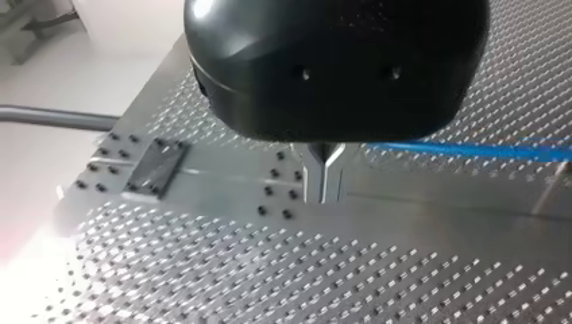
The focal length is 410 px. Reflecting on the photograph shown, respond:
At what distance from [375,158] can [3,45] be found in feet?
7.707

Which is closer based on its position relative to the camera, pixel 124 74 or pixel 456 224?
pixel 456 224

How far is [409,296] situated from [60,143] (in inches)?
67.87

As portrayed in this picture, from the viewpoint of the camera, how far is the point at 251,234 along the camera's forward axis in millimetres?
456

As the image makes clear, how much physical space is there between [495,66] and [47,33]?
2451 millimetres

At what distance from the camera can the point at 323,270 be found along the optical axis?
1.372ft

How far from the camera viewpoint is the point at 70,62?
207.2 cm

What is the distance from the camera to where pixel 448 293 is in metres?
0.392

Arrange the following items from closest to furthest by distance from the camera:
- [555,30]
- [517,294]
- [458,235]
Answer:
[517,294]
[458,235]
[555,30]

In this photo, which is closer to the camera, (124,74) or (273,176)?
(273,176)

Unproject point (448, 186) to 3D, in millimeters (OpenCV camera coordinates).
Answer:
(183, 14, 477)

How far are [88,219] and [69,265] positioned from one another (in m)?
0.061

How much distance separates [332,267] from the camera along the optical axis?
41.9cm

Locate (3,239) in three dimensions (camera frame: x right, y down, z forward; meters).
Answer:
(-0.987, 0.223, 1.409)

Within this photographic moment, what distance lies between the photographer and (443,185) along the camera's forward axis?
1.570 feet

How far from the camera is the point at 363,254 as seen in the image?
1.400 feet

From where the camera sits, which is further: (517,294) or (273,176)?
(273,176)

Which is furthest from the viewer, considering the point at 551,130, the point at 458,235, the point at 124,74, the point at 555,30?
the point at 124,74

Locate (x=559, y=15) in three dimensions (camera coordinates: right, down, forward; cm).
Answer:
(46.2, -27.4, 70.3)

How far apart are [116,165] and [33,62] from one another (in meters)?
1.993

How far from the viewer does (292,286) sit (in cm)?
40.9

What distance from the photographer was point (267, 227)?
45.9 centimetres

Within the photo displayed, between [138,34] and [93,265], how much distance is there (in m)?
1.839
